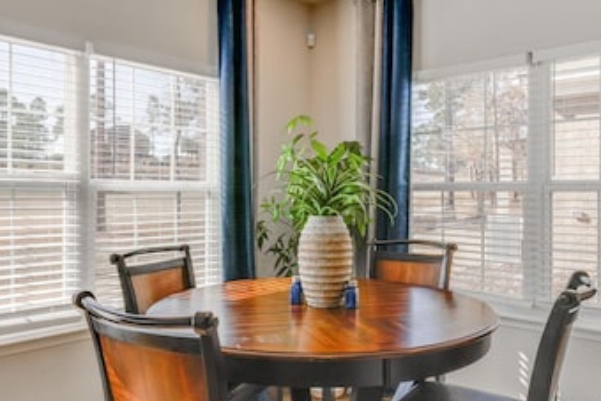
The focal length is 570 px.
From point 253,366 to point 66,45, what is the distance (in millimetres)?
2044

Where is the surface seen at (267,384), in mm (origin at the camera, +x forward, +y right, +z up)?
(1545, -86, -496)

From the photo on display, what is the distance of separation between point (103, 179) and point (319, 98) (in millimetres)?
1710

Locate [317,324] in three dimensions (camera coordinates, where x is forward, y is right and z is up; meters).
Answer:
(1.85, 0.06, -0.40)

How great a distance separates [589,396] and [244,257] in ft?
6.69

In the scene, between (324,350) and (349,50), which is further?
(349,50)

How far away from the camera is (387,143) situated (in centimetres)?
357

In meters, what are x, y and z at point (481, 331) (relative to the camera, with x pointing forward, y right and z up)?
(1.73, 0.55, -0.40)

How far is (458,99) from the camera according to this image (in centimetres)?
345

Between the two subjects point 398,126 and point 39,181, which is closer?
point 39,181

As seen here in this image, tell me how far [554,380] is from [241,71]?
2594 mm

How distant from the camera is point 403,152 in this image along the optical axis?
3.48 metres

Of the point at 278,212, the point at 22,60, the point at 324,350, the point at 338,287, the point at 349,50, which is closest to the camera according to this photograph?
the point at 324,350

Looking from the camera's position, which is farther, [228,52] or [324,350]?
[228,52]

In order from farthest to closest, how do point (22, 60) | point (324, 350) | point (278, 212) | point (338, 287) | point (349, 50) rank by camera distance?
point (349, 50), point (278, 212), point (22, 60), point (338, 287), point (324, 350)

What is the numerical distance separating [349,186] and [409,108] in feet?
5.19

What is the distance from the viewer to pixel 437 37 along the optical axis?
3504 mm

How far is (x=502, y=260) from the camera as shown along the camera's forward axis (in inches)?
129

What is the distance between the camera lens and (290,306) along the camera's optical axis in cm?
212

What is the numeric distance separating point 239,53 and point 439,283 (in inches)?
73.6

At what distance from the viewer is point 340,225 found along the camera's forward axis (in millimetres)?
2082

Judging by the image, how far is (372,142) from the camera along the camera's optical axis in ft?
12.1

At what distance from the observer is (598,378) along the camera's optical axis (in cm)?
285
